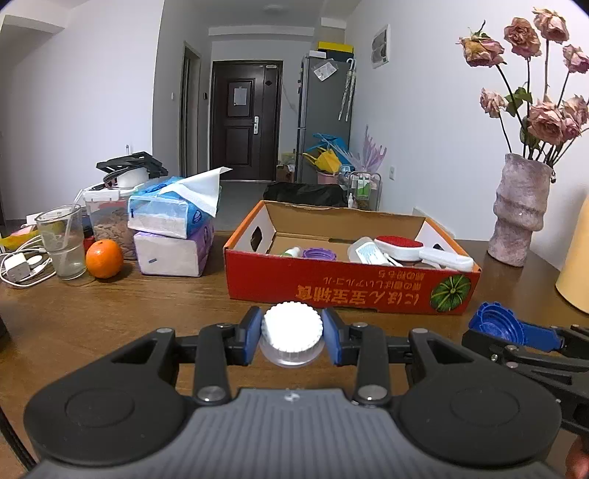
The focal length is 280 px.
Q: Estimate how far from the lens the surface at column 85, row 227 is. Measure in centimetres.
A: Approximately 39.9cm
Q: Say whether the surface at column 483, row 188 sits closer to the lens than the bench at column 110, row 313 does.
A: No
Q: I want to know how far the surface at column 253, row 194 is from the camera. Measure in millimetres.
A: Approximately 3817mm
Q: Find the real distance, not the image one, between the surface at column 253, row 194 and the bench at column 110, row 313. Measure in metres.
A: Approximately 3.633m
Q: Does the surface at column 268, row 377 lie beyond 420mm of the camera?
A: No
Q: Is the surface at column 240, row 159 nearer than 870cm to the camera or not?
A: Yes
